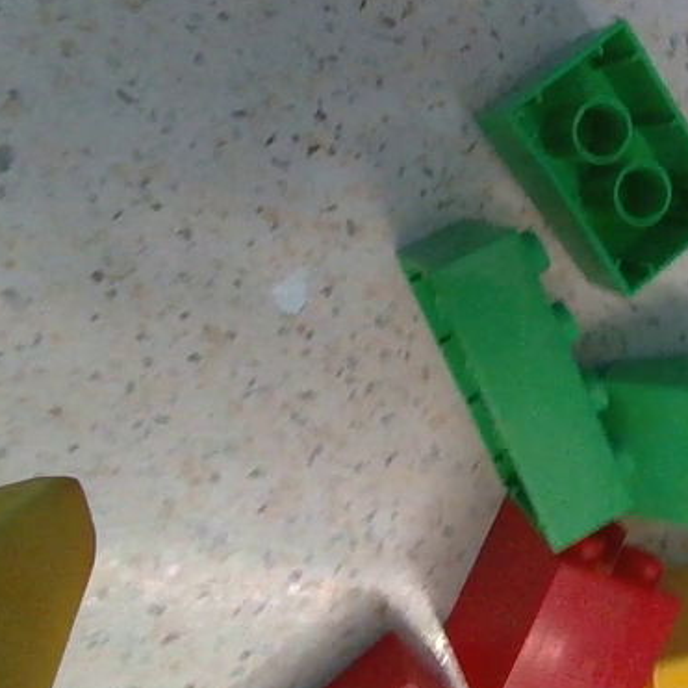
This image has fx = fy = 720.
Report the distance the green lego @ x=598, y=143 lies ahead of the fingertips along the gripper's heading. Around 82mm forward.
how much left or right till im lined up with the green brick @ x=675, y=408 It comes to 55mm to the right.
In the tool frame, what's the up-or-down component of the offset to the green lego @ x=598, y=143 from the tool axis? About 24mm up.
After a 23mm push forward along its pointing axis, is the end effector still shy of the green brick @ x=675, y=408? Yes.
Sideways distance, fingertips to the green lego @ x=598, y=143? 38mm to the right, more or less.
